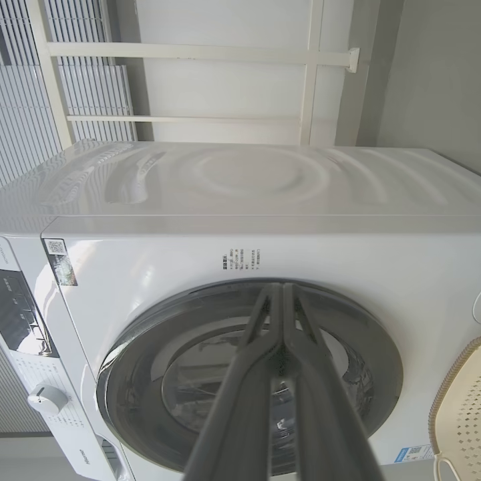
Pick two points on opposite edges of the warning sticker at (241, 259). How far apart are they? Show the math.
Physical size: about 4.9 cm
Edge pixels: (221, 259), (260, 259)
Size in the image = 260 - 221 = 39 px
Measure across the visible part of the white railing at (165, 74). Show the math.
Physical size: about 89.6 cm
Edge pixels: (42, 74), (316, 74)
Size in the image = 316 - 42 = 274 px
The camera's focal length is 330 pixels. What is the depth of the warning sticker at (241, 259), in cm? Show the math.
Depth = focal length * physical size / size in the image = 330 * 4.9 / 39 = 41.5 cm
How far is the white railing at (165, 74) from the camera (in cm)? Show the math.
Depth = focal length * physical size / size in the image = 330 * 89.6 / 274 = 107.9 cm
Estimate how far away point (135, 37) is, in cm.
114.1
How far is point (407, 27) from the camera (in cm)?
92.7
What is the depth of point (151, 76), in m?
1.158
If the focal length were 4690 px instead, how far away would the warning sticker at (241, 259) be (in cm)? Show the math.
Depth = focal length * physical size / size in the image = 4690 * 4.9 / 39 = 589.3 cm
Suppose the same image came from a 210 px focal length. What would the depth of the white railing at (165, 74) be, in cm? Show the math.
Depth = focal length * physical size / size in the image = 210 * 89.6 / 274 = 68.7 cm
